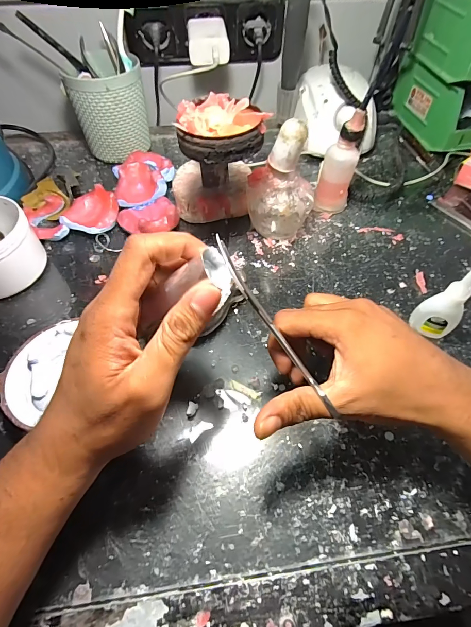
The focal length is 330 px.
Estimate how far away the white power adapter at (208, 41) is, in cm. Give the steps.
Endpoints: (207, 17), (207, 65)
True size ≈ 6.5 cm
Apparent size = 65 - 17 = 48 px
Depth = focal length * true size / apparent size = 330 * 6.5 / 48 = 44.7 cm
